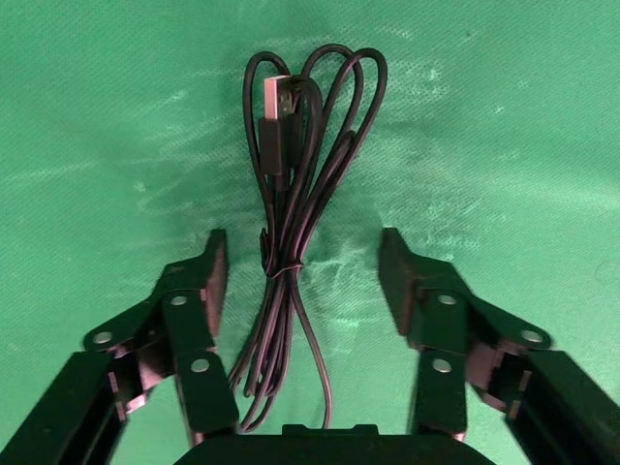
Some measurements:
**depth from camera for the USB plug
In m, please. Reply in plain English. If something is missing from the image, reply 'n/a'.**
The depth is 0.137 m.

